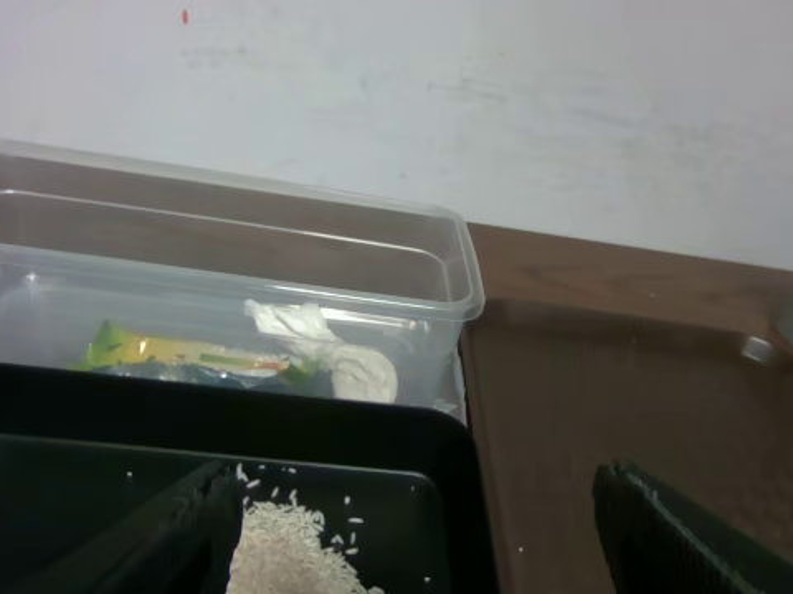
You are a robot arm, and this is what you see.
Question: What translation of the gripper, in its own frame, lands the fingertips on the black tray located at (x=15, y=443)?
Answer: left: 0.202 m; down: 0.113 m; forward: 0.139 m

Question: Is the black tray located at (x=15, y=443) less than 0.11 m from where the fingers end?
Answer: no

